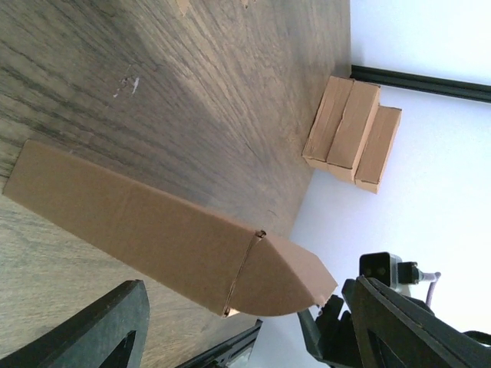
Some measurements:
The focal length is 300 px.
### distance camera the corrugated brown paper box seen at (229, 266)
10.1 centimetres

### How wide does the corrugated brown paper box seen at (229, 266) measure?
3.0 centimetres

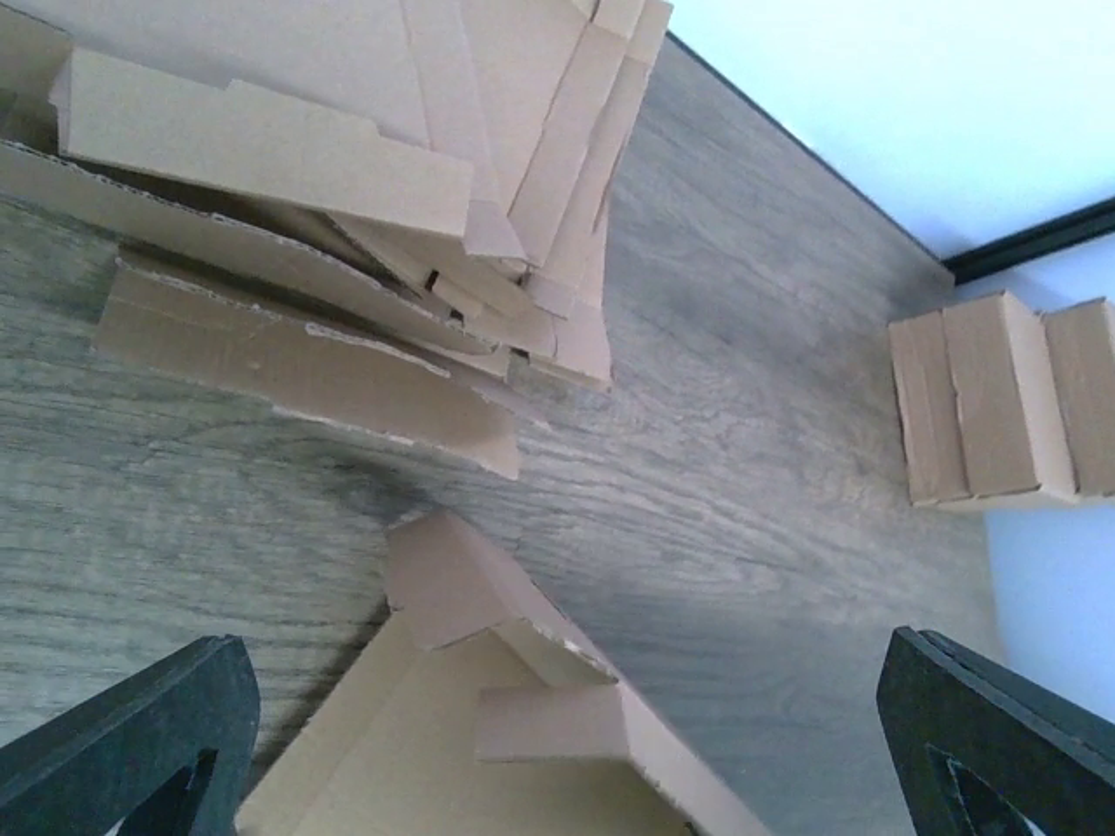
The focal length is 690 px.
### distance camera the corrugated brown paper box seen at (985, 443)
59.0 centimetres

